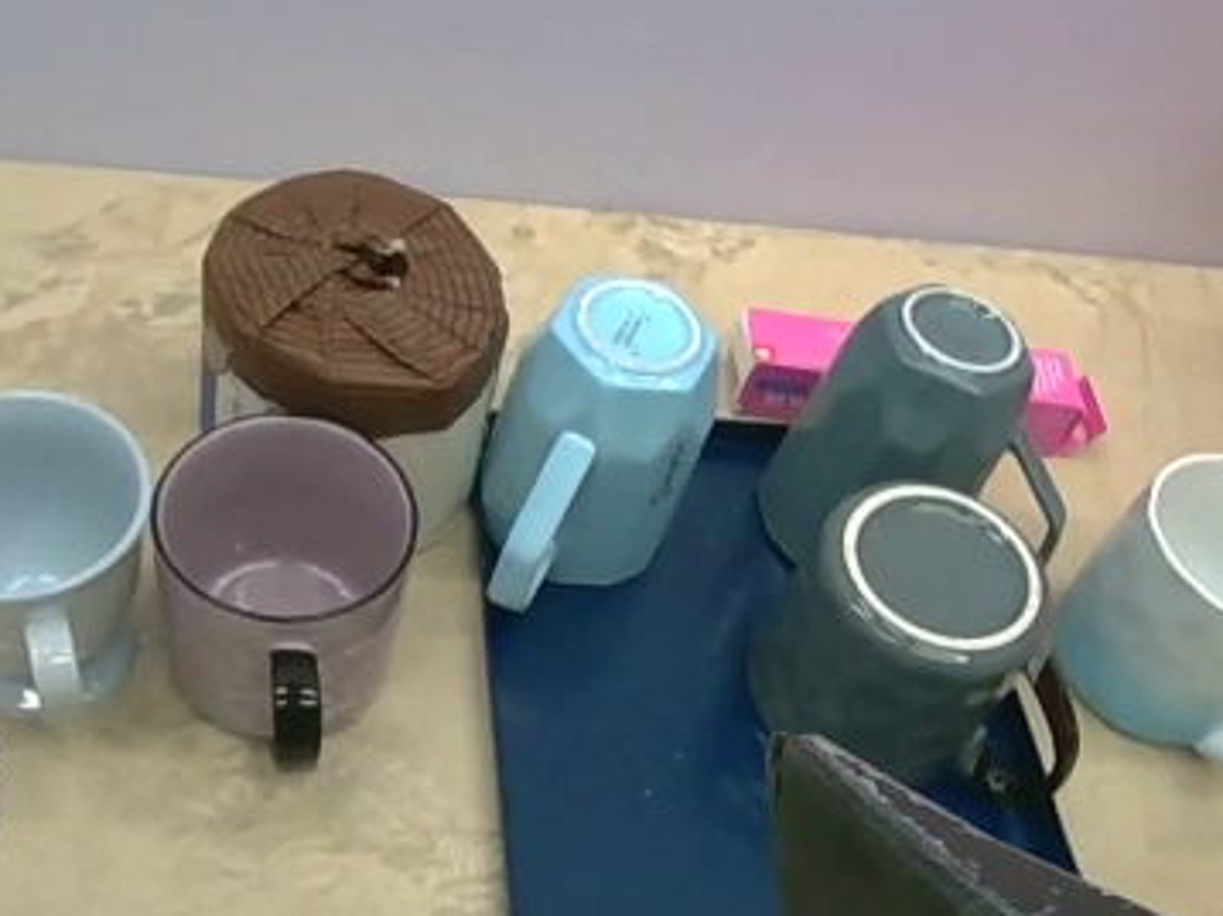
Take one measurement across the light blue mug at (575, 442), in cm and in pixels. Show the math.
Physical size ≈ 7.5 cm
Edges: (501, 413), (685, 487)
Apparent size = √((685 − 501)² + (487 − 413)²) = 198 px
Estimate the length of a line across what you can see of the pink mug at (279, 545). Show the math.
Physical size ≈ 11.5 cm
Edges: (235, 734), (309, 418)
Apparent size = √((309 − 235)² + (734 − 418)²) = 325 px
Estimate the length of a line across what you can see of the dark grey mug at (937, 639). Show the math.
Physical size ≈ 9.9 cm
Edges: (791, 581), (1061, 688)
Apparent size = √((1061 − 791)² + (688 − 581)²) = 290 px
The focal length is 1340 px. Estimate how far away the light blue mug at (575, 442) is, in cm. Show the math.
Depth = focal length × physical size ÷ apparent size = 1340 × 7.5 ÷ 198 = 50.8 cm
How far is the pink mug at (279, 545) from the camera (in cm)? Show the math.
Depth = focal length × physical size ÷ apparent size = 1340 × 11.5 ÷ 325 = 47.4 cm
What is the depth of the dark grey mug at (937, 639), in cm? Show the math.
Depth = focal length × physical size ÷ apparent size = 1340 × 9.9 ÷ 290 = 45.7 cm
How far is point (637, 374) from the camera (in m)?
0.470
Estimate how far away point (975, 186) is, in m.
0.700
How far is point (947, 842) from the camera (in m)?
0.110
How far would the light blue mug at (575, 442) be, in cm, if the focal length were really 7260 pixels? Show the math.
Depth = focal length × physical size ÷ apparent size = 7260 × 7.5 ÷ 198 = 275.0 cm
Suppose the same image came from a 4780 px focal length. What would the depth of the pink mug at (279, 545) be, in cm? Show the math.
Depth = focal length × physical size ÷ apparent size = 4780 × 11.5 ÷ 325 = 169.1 cm
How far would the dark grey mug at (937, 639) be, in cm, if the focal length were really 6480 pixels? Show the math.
Depth = focal length × physical size ÷ apparent size = 6480 × 9.9 ÷ 290 = 221.2 cm
